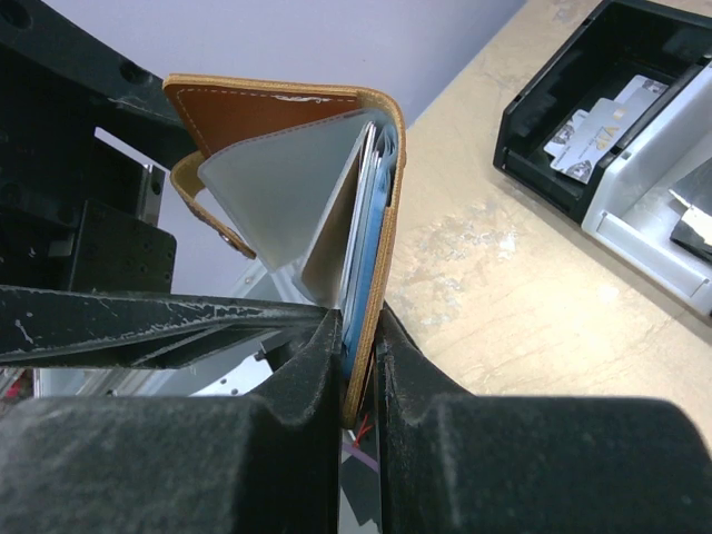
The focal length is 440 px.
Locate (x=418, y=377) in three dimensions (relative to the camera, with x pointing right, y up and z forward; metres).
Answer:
(0.011, -0.021, 0.089)

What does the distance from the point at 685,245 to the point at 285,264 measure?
360 millimetres

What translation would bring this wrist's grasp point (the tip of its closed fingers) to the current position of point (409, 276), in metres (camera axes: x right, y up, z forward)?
(0.058, 0.011, 0.382)

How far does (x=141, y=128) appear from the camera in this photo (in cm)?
15.7

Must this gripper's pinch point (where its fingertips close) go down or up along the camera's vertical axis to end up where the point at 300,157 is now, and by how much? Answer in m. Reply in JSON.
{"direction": "up", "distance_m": 0.053}

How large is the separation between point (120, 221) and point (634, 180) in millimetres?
391

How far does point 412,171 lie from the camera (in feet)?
1.89

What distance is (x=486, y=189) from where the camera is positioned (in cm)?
50.5

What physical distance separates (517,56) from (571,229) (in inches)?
9.69

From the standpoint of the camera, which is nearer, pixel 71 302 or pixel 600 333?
pixel 71 302

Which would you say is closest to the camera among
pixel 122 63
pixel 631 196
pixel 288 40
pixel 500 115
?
pixel 122 63

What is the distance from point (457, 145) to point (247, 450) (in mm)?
554

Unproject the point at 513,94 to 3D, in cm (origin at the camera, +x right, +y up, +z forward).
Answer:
(18.1, 21.5, 52.2)

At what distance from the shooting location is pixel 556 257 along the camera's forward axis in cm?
43.7

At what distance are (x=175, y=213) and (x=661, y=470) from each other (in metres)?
0.62

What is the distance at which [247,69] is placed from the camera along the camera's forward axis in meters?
0.49

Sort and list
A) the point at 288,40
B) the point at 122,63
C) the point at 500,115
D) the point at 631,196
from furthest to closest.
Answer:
1. the point at 500,115
2. the point at 288,40
3. the point at 631,196
4. the point at 122,63

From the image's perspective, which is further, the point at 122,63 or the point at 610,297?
the point at 610,297

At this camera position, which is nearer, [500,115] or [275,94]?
[275,94]

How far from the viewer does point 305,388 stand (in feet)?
0.27

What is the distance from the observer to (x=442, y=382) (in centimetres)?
8.6

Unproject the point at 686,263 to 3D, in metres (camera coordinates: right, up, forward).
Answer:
(0.249, 0.008, 0.332)

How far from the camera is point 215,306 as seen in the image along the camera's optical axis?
0.15 metres

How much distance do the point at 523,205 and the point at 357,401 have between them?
1.359 feet

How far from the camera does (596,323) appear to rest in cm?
39.8

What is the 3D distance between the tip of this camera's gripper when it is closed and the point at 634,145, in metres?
0.32

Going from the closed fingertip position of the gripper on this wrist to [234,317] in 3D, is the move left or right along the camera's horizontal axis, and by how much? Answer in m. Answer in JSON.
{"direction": "left", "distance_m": 0.043}
